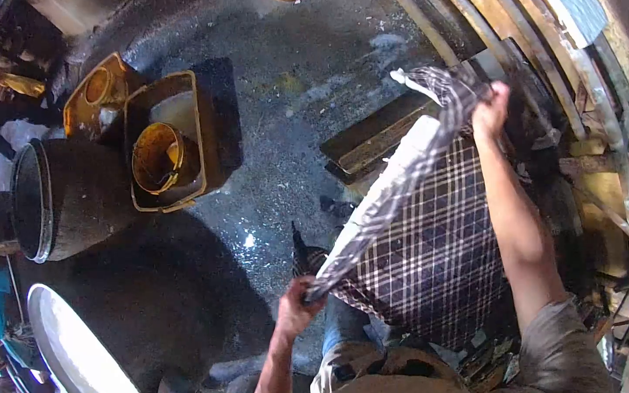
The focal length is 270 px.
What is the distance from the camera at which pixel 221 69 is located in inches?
47.92

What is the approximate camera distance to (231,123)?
4.120 feet

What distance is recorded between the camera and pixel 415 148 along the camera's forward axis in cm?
59.2

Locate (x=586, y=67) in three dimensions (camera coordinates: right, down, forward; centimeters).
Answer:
(77.3, -36.9, 40.2)

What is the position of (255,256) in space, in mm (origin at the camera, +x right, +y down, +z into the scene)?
(-297, 297, 1291)

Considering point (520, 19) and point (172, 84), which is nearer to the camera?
point (520, 19)

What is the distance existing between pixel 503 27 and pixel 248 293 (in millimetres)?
1957

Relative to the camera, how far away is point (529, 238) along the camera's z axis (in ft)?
0.926

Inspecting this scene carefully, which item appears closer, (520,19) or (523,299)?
(523,299)

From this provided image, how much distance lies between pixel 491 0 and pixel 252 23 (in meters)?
1.283

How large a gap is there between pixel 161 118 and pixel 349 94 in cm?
94.3

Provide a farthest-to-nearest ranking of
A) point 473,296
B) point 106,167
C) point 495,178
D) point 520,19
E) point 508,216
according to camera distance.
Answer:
point 106,167
point 520,19
point 473,296
point 495,178
point 508,216

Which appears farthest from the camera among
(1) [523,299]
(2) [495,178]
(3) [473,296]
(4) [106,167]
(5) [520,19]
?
(4) [106,167]

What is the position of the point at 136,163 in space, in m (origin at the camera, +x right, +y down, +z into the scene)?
(-0.740, -0.122, 0.929)

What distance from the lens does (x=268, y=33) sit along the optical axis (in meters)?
1.229

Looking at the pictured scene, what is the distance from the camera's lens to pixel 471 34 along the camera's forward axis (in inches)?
46.37

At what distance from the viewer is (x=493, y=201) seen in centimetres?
36.9

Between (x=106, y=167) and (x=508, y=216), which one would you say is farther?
(x=106, y=167)

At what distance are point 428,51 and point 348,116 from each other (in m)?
0.584

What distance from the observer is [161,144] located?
3.360 feet

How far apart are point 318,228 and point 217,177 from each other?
0.558 m

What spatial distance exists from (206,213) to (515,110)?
1.562 m

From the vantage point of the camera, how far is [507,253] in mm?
314
